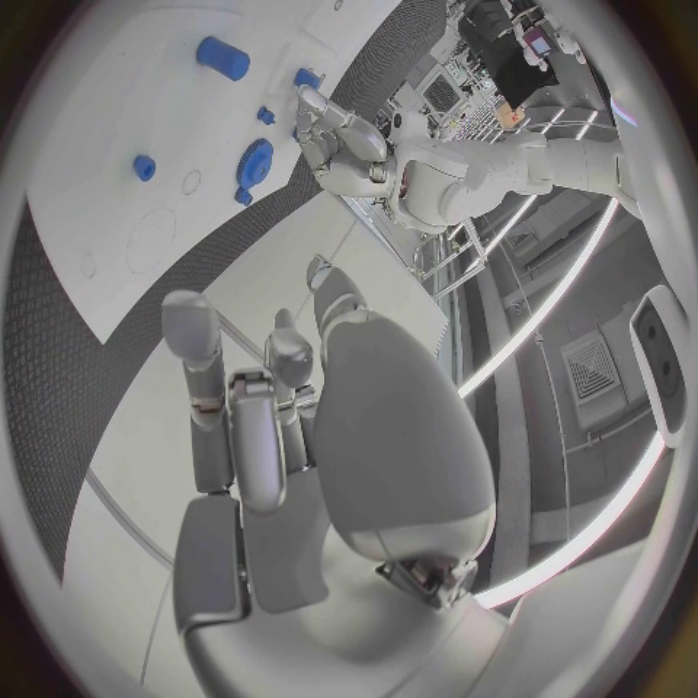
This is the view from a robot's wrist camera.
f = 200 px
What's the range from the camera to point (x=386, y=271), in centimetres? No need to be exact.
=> 132 centimetres
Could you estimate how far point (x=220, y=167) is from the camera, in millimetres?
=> 162 millimetres
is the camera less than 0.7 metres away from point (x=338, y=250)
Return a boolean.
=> false
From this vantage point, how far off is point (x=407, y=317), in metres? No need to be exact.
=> 1.41 metres
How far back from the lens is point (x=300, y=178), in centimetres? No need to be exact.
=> 41 centimetres
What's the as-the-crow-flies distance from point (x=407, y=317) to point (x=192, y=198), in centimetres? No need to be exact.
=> 142 centimetres
